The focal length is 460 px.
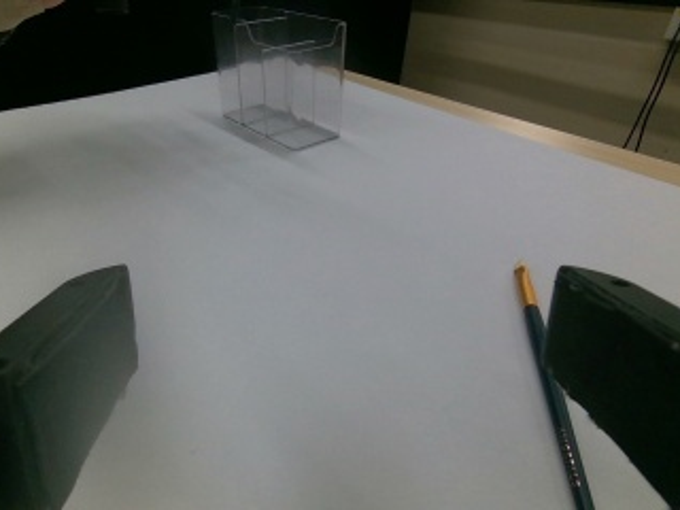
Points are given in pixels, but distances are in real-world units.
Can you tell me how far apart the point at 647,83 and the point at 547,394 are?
4.519 ft

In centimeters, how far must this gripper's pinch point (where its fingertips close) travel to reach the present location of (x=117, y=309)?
5.1

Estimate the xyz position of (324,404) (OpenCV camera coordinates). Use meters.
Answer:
(-0.007, 0.063, 0.195)

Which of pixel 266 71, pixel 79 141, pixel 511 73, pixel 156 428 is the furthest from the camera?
pixel 511 73

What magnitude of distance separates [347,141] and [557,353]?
365mm

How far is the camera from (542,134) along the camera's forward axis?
0.510m

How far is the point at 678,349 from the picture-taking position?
68 millimetres

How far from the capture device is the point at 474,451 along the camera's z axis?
7.14 inches

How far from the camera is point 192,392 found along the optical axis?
0.646 feet

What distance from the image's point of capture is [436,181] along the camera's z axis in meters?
0.370

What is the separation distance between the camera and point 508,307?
0.252m

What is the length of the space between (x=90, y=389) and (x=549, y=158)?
42.0 cm

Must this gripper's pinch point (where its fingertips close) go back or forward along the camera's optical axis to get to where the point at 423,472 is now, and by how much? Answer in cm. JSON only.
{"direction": "forward", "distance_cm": 6.0}

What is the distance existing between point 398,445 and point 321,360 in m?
0.052

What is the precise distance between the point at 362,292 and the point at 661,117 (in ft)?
4.542

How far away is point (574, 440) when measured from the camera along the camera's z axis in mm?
184

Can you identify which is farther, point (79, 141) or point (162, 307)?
point (79, 141)

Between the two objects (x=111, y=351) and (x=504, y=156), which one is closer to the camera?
(x=111, y=351)

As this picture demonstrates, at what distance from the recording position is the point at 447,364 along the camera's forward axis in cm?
21.6

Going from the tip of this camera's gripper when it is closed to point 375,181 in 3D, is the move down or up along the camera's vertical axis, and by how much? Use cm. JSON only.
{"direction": "up", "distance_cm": 6.4}

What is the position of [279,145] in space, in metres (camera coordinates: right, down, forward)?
(-0.056, -0.101, 0.422)

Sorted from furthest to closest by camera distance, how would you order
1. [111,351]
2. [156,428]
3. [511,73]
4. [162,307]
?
[511,73], [162,307], [156,428], [111,351]

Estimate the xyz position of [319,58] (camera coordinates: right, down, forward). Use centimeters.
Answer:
(-1.8, -16.5, 38.6)

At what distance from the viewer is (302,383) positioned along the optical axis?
0.203 metres

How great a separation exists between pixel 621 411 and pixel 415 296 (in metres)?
0.176

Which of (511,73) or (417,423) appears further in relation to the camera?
(511,73)

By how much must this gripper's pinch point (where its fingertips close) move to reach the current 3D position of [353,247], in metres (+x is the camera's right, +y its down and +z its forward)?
(0.009, -0.011, 0.179)
